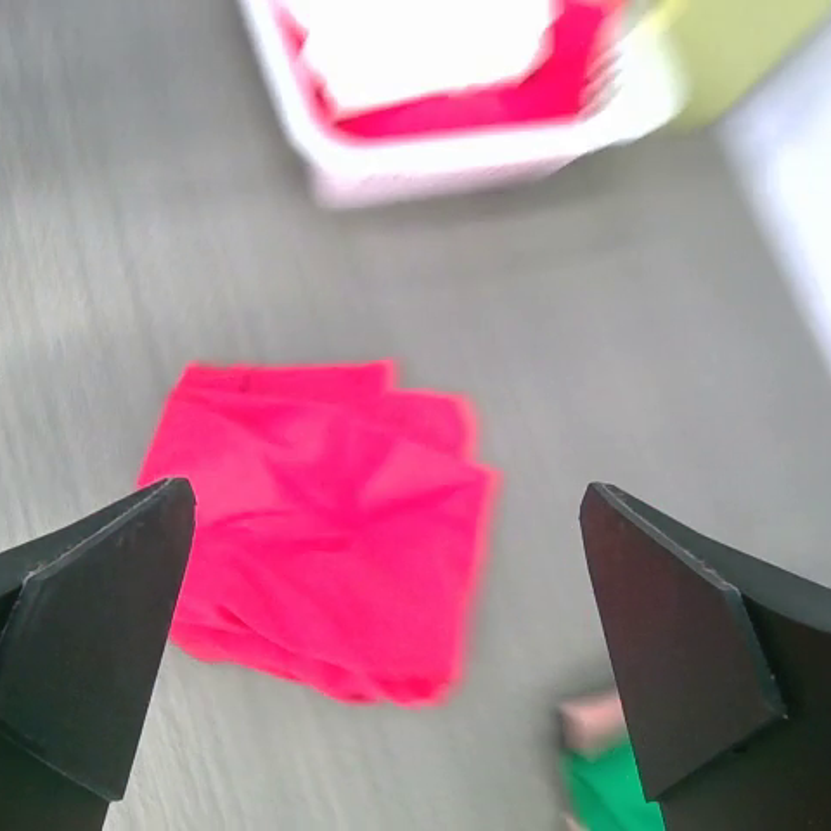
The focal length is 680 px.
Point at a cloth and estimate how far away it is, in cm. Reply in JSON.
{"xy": [345, 497], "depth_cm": 39.5}
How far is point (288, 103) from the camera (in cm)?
36.8
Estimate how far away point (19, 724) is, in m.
0.083
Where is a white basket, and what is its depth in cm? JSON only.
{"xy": [352, 173], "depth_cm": 38.9}
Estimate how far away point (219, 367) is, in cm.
42.0
